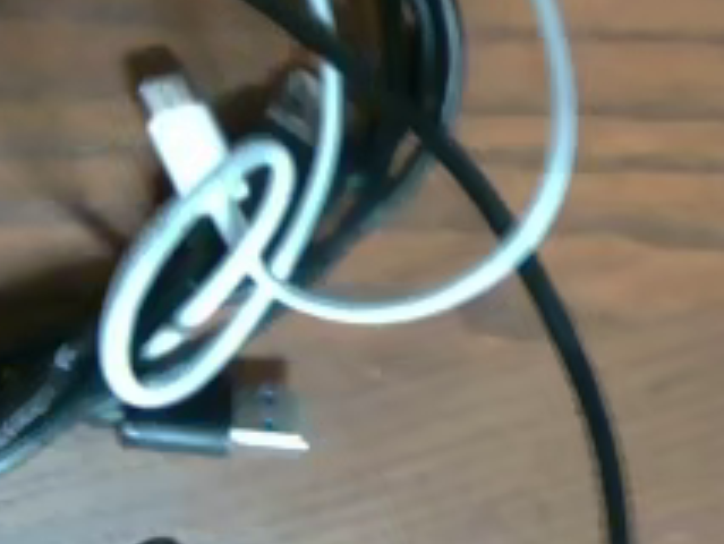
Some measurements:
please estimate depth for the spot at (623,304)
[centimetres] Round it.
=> 24 cm.
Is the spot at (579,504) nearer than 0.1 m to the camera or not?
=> no
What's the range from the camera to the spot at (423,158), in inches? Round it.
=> 8 in from the camera.
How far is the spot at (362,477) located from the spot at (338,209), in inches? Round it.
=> It's about 2 in.
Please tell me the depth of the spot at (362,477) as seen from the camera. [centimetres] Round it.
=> Maybe 22 cm.
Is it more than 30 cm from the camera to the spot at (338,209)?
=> no
